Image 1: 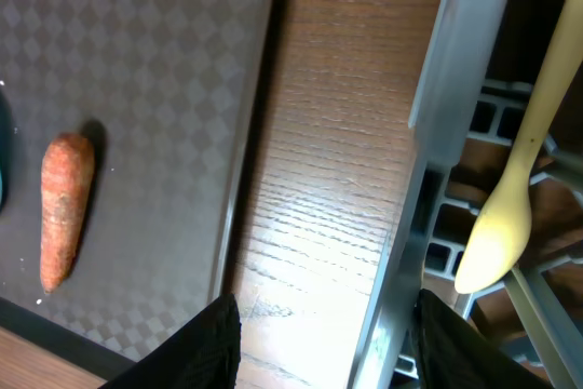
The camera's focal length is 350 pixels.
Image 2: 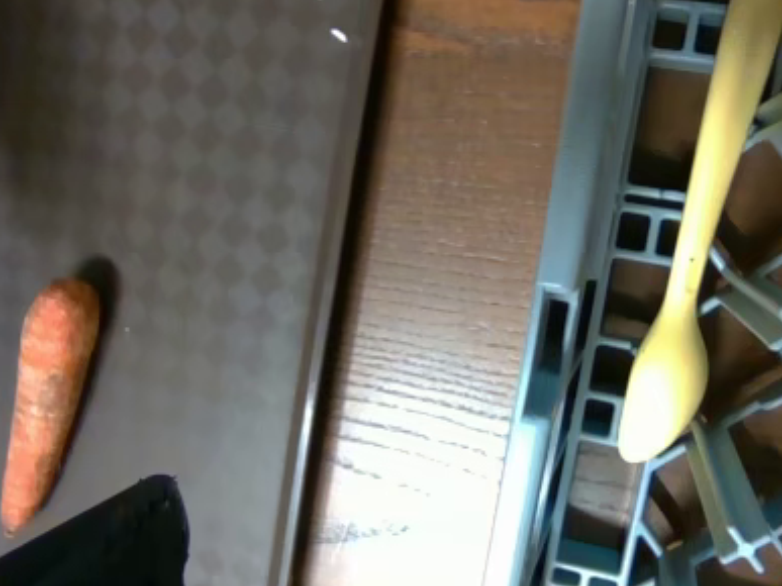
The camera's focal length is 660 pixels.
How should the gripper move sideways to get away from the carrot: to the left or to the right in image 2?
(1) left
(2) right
2
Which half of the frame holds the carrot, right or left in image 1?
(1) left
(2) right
1
